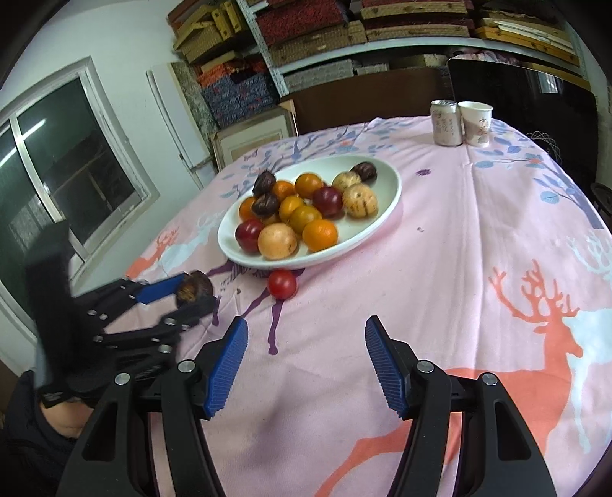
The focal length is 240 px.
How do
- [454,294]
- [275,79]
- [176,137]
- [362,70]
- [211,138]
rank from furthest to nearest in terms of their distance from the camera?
1. [211,138]
2. [176,137]
3. [275,79]
4. [362,70]
5. [454,294]

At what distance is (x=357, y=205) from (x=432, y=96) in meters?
1.076

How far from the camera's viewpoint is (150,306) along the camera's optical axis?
29.9cm

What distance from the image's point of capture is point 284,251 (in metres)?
0.253

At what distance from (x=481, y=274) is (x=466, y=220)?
8.2 cm

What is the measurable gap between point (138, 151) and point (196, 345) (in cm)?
139.7

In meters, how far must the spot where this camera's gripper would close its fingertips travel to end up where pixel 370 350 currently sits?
0.037

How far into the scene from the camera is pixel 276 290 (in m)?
0.224

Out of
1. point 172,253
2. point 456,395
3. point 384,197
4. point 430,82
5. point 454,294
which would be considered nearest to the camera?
point 456,395

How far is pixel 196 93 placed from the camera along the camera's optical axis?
4.024 ft

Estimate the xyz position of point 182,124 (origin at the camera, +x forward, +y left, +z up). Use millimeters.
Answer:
(1218, 835, 908)

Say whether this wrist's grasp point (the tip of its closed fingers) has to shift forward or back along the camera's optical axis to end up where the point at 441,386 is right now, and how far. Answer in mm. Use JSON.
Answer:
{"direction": "back", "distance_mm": 67}

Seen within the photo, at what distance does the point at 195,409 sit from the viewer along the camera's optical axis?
59mm

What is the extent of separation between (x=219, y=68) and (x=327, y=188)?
1.601 m

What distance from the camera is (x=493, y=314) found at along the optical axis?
0.142 metres

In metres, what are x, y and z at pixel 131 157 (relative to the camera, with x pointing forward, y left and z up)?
(1.022, 1.059, 0.621)

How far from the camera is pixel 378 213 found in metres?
0.260

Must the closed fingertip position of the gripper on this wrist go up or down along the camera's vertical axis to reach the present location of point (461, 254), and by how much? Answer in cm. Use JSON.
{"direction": "up", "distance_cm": 4.3}

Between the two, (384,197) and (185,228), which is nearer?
(384,197)

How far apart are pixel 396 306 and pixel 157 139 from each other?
1.580 m

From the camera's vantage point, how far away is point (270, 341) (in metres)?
0.203

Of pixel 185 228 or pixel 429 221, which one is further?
pixel 185 228

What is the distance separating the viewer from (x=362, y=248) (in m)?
0.246

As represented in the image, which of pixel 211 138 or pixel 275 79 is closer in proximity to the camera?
pixel 275 79

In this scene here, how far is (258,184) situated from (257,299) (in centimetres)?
15.9

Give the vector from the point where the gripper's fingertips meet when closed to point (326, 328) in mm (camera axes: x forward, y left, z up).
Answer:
(66, -15, -21)

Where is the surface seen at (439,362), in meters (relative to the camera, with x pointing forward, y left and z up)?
(0.137, -0.093, -0.072)
